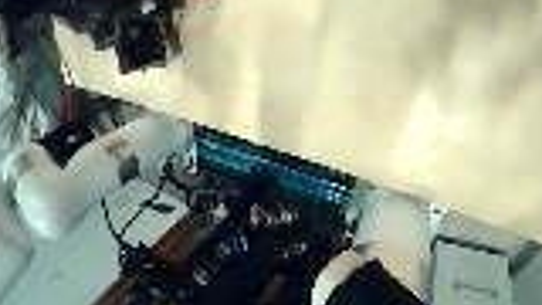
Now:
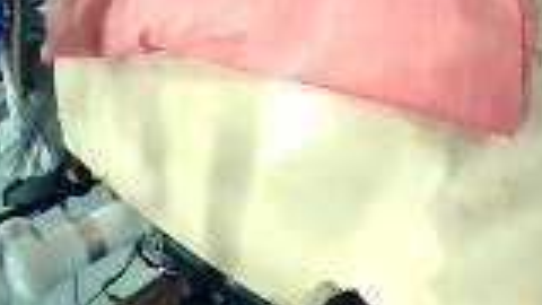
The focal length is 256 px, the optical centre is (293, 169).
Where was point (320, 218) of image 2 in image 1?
[421, 48]
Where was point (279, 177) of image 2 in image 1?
[375, 10]
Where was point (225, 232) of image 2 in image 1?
[299, 97]
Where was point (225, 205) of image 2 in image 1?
[302, 61]
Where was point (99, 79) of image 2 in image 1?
out of view
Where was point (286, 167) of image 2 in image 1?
out of view
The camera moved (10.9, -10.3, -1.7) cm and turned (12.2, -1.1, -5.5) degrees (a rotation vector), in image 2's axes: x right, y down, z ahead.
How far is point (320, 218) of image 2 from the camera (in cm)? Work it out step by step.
In image 1: (421, 48)
Lens distortion: too large to triangulate
Depth ~ 24.7 cm
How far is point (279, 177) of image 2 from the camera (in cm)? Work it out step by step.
In image 1: (375, 10)
Lens distortion: too large to triangulate
Depth ~ 25.6 cm
